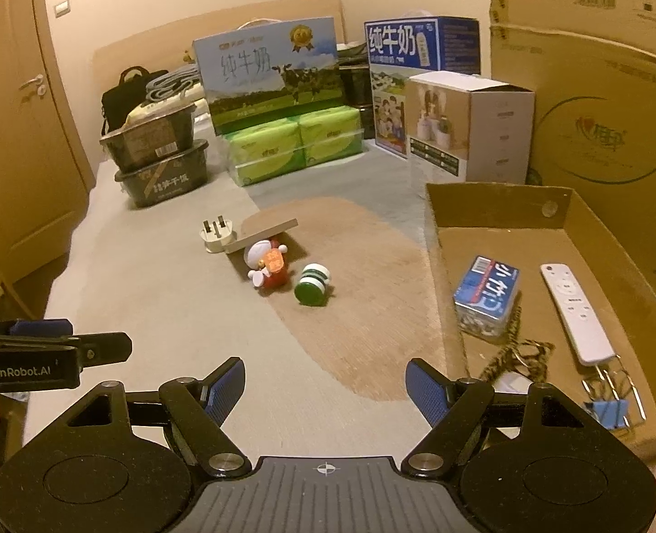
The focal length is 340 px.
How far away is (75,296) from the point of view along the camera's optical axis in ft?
1.35

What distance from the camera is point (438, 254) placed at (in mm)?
302

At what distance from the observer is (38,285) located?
138.6 cm

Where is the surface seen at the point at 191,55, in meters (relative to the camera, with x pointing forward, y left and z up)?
(1.196, 0.588, 0.930)

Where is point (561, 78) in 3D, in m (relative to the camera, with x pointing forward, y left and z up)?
(0.303, -0.290, 0.239)

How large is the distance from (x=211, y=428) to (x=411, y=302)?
282 millimetres

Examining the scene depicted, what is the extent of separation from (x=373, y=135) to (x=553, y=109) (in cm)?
43.6

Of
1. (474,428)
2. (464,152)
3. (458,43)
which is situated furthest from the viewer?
(458,43)

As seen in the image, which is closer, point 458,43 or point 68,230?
point 458,43

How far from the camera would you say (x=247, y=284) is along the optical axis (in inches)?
14.96

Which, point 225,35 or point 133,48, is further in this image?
point 133,48

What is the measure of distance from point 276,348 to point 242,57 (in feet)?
1.70

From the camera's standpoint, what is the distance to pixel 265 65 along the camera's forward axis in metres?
0.55

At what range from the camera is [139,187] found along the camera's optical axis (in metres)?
0.58

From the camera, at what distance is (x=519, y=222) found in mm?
395

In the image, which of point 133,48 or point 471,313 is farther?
point 133,48

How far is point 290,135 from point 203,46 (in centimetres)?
23.9

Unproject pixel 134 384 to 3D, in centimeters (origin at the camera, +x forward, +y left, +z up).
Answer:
(28.0, 18.9, -11.3)

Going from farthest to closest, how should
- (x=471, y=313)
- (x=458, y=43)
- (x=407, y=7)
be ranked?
(x=407, y=7) → (x=458, y=43) → (x=471, y=313)

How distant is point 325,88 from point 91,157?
4.718 feet

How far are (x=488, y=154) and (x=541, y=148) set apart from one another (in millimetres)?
99

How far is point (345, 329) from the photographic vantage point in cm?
31.1

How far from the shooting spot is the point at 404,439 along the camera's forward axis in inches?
8.66
